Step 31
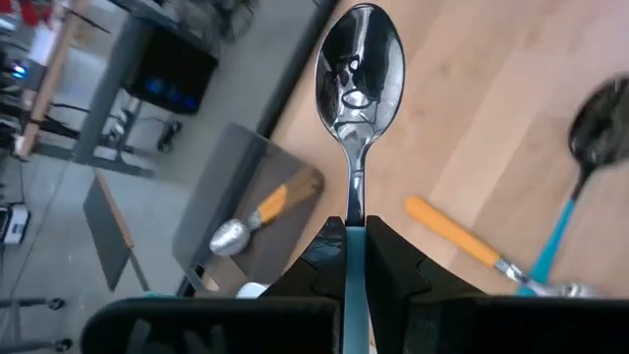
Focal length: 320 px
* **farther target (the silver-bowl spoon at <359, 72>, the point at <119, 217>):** point at <119, 217>
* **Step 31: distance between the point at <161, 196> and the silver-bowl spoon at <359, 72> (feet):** 8.5
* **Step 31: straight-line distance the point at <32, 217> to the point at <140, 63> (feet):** 12.6
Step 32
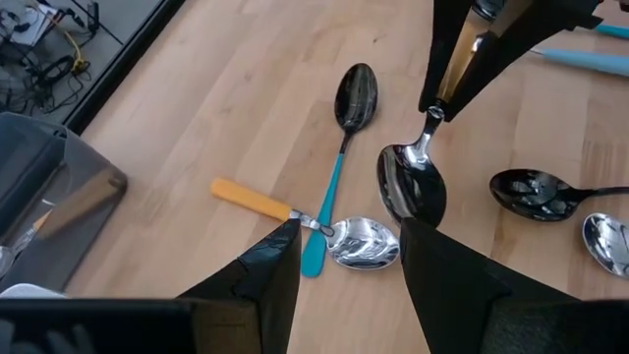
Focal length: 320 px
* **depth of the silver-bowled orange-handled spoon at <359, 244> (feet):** 0.8
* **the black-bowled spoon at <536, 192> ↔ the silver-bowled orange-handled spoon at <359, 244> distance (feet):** 0.4
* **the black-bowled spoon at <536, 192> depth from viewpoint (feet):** 0.7
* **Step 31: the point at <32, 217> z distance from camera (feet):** 14.2
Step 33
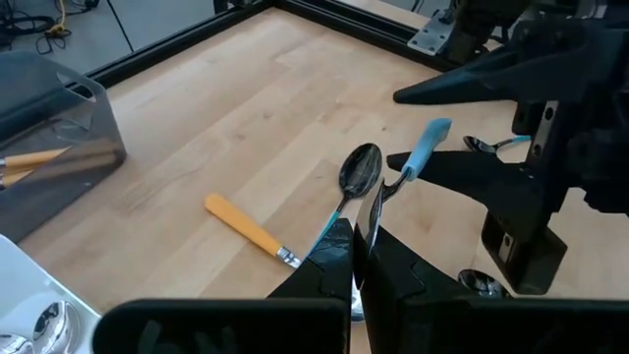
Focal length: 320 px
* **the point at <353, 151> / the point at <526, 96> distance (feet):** 0.8
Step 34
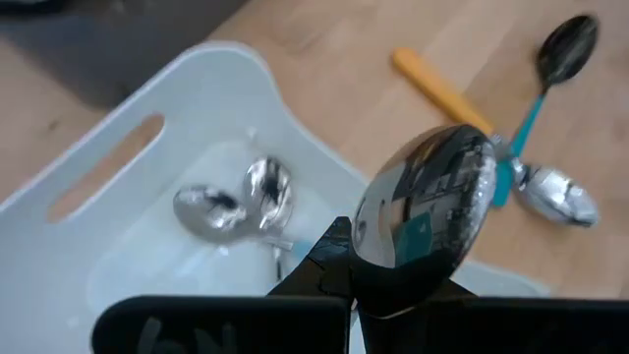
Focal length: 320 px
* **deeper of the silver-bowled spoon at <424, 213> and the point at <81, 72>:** point at <81, 72>
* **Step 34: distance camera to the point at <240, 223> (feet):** 0.6
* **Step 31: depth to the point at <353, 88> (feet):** 0.3
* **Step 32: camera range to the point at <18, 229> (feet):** 1.2
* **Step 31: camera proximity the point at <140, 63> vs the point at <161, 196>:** point at <140, 63>
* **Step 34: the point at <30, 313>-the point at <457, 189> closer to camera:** point at <457, 189>
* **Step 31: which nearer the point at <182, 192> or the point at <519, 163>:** point at <519, 163>
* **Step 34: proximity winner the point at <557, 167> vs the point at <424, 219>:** point at <424, 219>
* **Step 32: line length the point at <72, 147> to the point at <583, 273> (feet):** 1.4
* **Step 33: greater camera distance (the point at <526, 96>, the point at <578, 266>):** point at <578, 266>
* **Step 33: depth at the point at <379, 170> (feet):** 1.1
